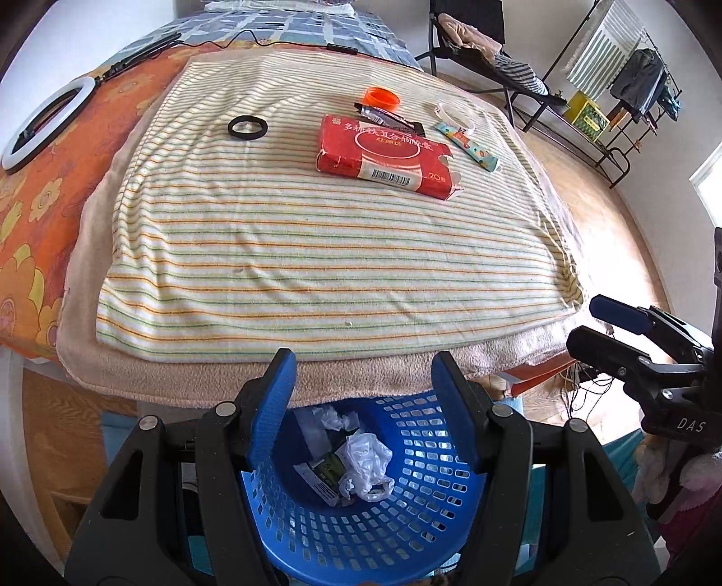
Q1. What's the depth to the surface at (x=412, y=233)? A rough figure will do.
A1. 232 millimeters

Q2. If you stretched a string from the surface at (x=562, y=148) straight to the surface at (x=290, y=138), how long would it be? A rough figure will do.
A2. 2321 millimeters

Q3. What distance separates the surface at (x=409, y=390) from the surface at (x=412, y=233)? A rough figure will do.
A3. 128 millimeters

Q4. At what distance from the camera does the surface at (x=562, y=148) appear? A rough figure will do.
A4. 1576 millimeters

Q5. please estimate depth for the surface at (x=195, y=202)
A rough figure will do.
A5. 184 millimeters

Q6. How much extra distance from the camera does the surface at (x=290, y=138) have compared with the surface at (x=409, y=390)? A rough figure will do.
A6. 52 millimeters

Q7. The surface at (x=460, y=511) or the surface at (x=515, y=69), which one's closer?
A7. The surface at (x=460, y=511)

